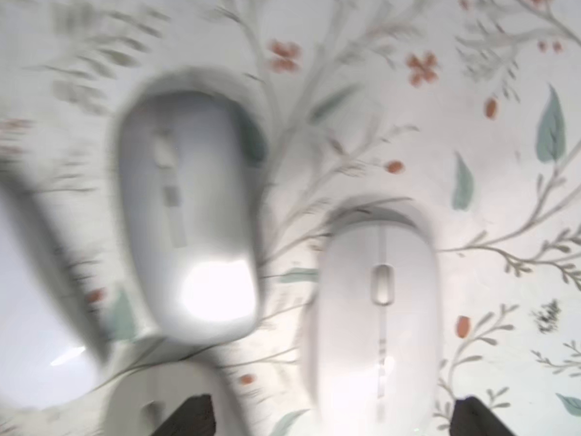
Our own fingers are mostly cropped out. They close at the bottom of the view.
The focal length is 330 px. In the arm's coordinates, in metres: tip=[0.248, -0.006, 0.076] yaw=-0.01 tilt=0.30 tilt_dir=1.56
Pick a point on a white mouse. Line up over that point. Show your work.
White mouse: at (377, 341)
Going straight down, the gripper lands at: (342, 331)
Offset right in the image ~ 0.015 m
Offset up in the image ~ -0.004 m
Image right, in the arm's axes = (cos(yaw), sin(yaw)) = (cos(-0.01), sin(-0.01)) = (1.000, -0.010)
Image up, in the arm's axes = (-sin(yaw), cos(yaw)) = (0.010, 1.000)
Move = offset right * image right + offset up * image up = 0.015 * (1.000, -0.010) + (-0.004) * (0.010, 1.000) = (0.015, -0.004) m
New position = tip + move = (0.248, -0.006) + (0.015, -0.004) = (0.263, -0.010) m
Distance to move = sqrt(0.015**2 + (-0.004)**2) = 0.016 m
Lined up already (within 0.02 m)? 0.016 < 0.02, so yes
